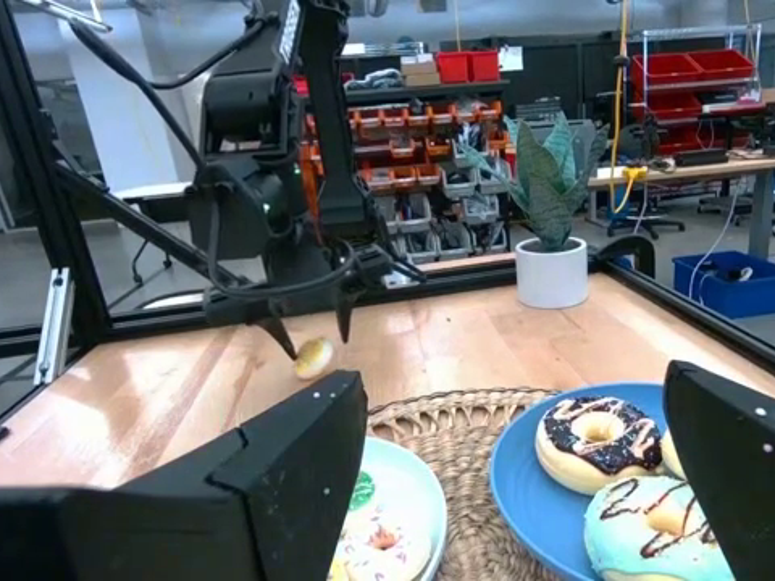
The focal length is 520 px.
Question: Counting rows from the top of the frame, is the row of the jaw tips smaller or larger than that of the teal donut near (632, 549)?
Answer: smaller

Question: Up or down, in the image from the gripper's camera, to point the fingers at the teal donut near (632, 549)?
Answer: down

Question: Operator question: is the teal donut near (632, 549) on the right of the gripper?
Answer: yep

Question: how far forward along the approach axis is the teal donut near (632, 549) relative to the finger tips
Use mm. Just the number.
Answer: 92

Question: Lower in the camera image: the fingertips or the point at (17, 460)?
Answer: the point at (17, 460)

